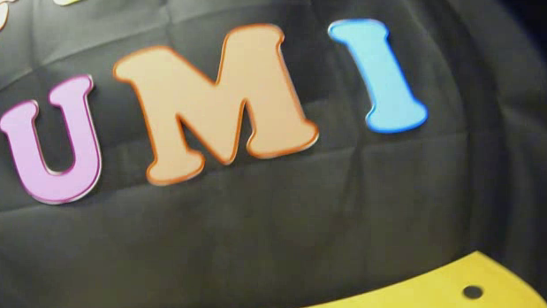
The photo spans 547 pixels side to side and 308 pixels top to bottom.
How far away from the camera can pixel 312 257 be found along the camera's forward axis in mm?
569

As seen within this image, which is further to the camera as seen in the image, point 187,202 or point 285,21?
point 285,21

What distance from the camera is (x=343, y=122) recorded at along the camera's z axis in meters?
0.605

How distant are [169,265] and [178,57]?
0.494 meters

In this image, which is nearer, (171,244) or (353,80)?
(171,244)

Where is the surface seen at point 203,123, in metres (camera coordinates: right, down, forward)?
(-0.130, -0.068, 0.554)

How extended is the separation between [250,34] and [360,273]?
0.606m

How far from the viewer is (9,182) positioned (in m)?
0.465

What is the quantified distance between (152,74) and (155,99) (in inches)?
2.49

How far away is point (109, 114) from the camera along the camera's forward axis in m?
0.531

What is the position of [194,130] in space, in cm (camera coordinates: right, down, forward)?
(-14.8, -5.3, 55.2)

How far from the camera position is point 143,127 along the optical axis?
1.770 feet

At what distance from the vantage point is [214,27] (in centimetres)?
58.4

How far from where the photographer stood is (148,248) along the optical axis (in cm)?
51.7

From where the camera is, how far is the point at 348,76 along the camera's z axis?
62.1cm

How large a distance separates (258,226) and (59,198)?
43.1 centimetres

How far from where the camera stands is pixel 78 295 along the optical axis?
0.468 metres

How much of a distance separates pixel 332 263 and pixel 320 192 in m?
0.168

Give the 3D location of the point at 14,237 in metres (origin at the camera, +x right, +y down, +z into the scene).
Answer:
(-0.588, 0.195, 0.448)

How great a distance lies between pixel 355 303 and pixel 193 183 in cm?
43.6
